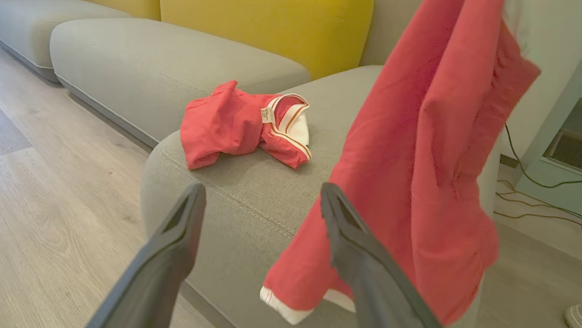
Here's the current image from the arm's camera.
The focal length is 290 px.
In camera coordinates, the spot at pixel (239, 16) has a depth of 128.1 centimetres.
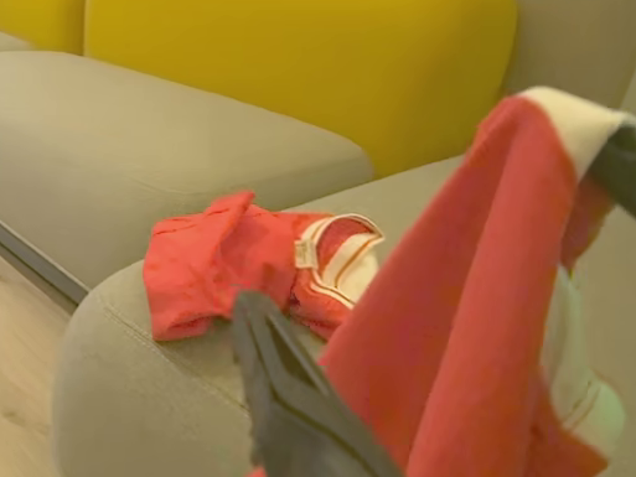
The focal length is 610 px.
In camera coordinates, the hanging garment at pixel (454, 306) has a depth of 18.5 centimetres.
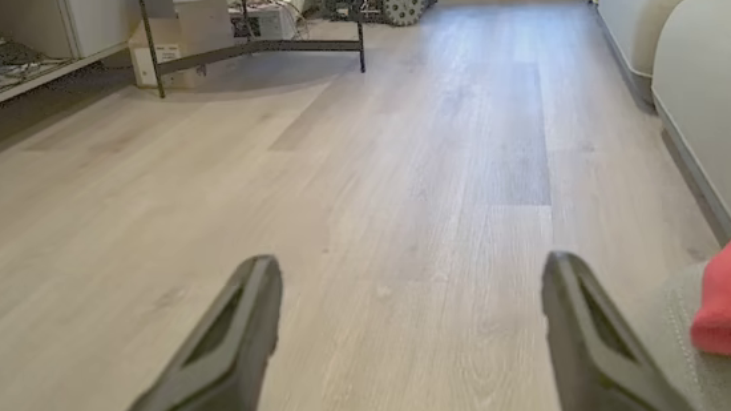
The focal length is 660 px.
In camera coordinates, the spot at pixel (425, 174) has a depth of 154.3 centimetres.
